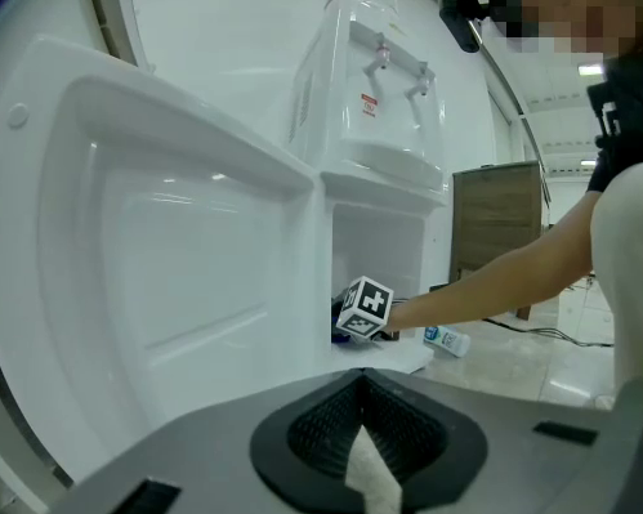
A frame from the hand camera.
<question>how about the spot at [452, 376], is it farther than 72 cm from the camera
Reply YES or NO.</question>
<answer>NO</answer>
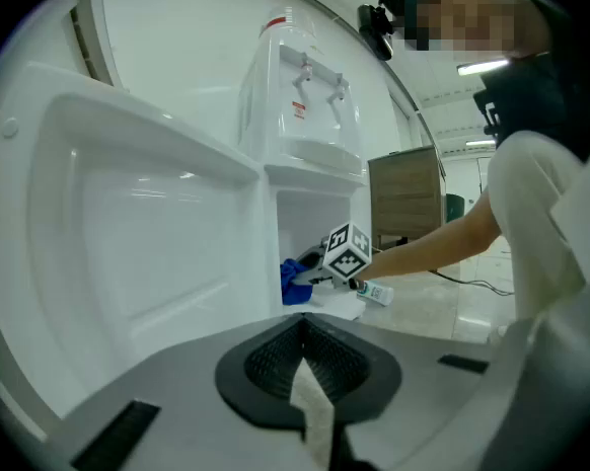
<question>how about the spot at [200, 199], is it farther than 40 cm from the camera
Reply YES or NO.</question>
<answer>NO</answer>
